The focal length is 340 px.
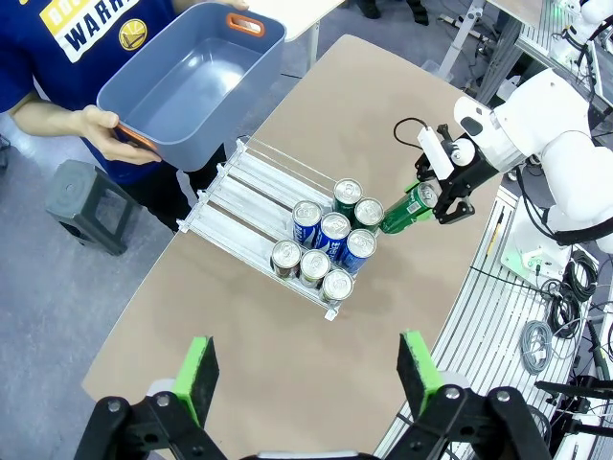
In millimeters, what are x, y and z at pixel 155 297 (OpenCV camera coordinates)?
(-331, 111, 668)

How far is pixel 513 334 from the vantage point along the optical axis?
26.61 inches

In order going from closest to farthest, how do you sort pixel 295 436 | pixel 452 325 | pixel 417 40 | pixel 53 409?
pixel 295 436, pixel 452 325, pixel 53 409, pixel 417 40

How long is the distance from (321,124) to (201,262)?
429 millimetres

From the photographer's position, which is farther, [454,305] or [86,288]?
[86,288]

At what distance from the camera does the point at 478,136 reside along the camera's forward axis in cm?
42.0

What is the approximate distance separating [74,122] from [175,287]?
0.39 m

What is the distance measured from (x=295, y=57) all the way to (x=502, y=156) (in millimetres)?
1837

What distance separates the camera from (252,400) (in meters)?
0.63

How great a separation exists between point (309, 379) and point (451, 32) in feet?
8.74

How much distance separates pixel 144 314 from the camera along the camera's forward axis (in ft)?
2.12

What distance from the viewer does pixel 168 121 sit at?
0.53 m

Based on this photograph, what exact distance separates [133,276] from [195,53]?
1333mm

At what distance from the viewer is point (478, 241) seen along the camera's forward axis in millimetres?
747

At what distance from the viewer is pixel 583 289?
67.4 cm

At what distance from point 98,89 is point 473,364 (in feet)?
3.06

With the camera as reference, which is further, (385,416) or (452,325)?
(452,325)

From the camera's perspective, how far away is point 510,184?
1763 millimetres

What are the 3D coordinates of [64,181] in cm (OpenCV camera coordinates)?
(-109.5, -27.8, 122.9)

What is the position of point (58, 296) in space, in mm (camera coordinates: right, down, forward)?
(-1385, 283, 1510)

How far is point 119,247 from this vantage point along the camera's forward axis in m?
1.55

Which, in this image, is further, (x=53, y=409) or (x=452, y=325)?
(x=53, y=409)

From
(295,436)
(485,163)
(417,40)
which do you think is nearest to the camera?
(485,163)
